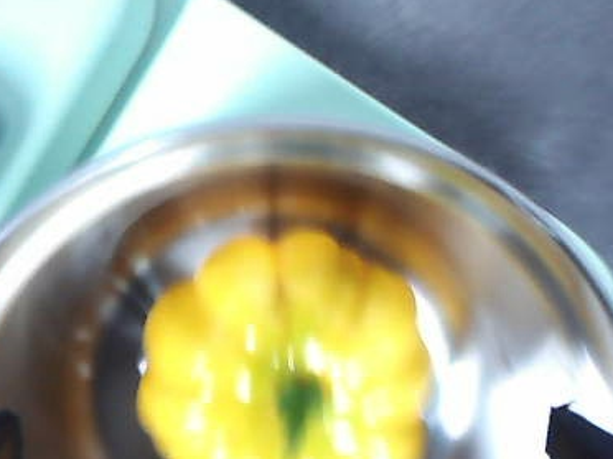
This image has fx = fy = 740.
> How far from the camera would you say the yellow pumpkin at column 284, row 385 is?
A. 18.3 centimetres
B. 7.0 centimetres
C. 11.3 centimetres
A. 18.3 centimetres
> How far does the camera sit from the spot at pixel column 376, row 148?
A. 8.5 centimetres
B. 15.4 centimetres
B. 15.4 centimetres
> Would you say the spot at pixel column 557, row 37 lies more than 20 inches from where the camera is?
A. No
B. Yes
A. No
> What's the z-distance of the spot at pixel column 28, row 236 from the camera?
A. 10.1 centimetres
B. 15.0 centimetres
B. 15.0 centimetres
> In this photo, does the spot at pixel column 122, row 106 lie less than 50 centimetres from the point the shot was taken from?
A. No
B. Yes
B. Yes
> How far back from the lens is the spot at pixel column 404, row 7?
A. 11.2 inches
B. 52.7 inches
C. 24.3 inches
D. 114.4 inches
A. 11.2 inches
